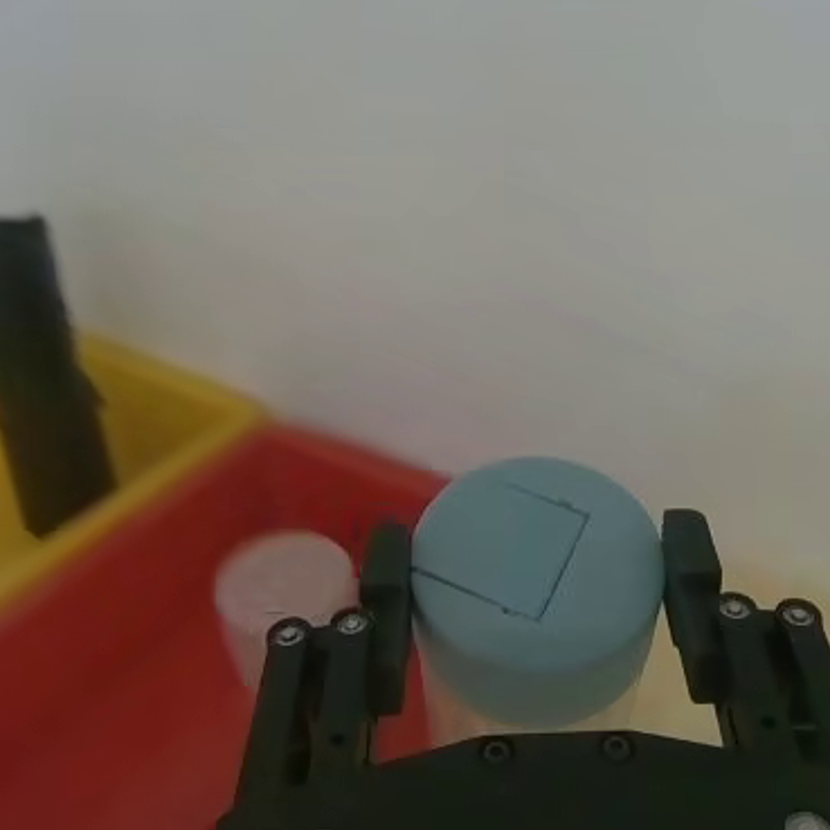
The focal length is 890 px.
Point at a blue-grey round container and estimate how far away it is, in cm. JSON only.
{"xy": [536, 552], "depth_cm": 16.5}
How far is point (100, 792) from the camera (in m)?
0.33
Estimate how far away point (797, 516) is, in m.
0.32
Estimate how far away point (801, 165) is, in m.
0.26
